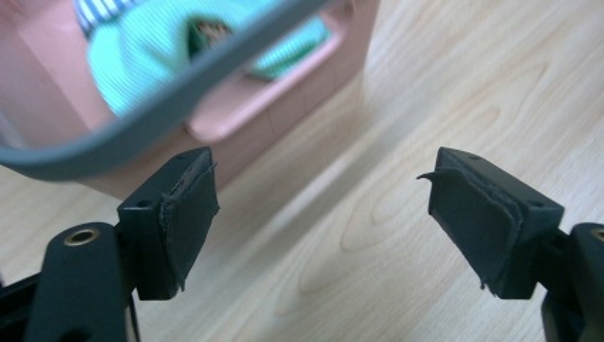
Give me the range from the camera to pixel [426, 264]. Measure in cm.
15.3 cm
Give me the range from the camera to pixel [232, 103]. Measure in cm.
19.6 cm
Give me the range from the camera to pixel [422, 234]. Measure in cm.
15.9 cm
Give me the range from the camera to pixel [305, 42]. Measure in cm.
17.9 cm
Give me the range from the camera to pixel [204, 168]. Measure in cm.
9.6 cm
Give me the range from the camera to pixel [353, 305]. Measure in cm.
14.8 cm
